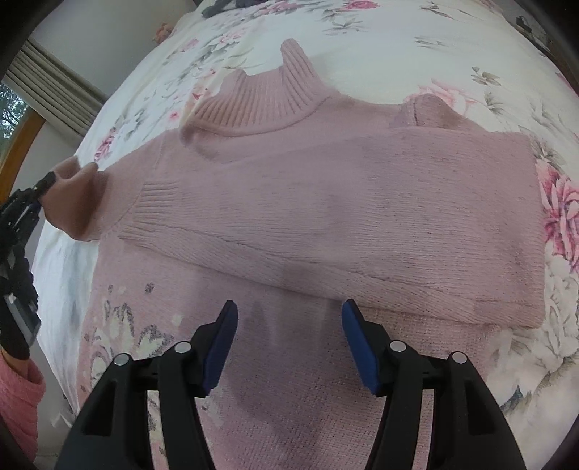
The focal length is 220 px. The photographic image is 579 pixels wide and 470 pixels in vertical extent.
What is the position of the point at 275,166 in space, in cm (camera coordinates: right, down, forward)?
(-1.3, -6.9, 18.3)

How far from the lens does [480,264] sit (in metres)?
0.10

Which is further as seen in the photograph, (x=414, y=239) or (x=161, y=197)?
(x=161, y=197)

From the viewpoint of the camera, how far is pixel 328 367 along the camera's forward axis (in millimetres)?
118

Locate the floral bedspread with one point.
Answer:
[506,47]

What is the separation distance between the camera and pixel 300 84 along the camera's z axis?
200mm

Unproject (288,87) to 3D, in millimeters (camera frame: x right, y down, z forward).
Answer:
(-2, -183, 208)

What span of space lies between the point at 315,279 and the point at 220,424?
13.5cm

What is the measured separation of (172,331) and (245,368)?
0.256 ft

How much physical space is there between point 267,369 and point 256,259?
0.08 m

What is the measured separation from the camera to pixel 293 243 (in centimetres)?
15.2

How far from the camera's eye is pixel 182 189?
21.8 cm

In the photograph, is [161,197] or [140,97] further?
[140,97]

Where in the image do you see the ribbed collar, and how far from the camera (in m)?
(260, 101), 0.228 m

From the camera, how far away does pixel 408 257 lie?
121 millimetres

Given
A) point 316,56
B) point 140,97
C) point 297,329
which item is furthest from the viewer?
point 140,97

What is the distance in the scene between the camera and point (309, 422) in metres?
0.11

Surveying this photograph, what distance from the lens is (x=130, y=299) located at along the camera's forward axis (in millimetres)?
194

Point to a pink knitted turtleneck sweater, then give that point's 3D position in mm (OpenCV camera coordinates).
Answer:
(325, 217), at (24, -20, 150)

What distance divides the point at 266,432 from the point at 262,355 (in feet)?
0.20
